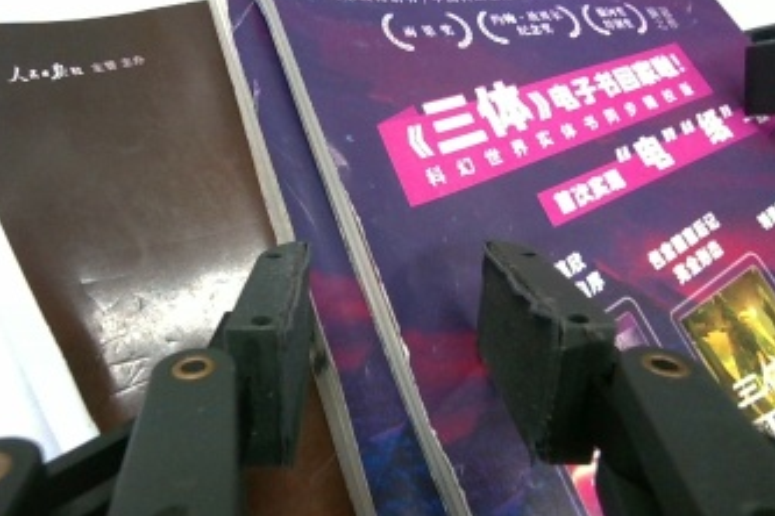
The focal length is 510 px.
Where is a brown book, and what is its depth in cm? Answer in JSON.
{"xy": [108, 201], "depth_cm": 11.7}
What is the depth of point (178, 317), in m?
0.110
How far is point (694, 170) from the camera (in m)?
0.164
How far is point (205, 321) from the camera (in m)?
0.111
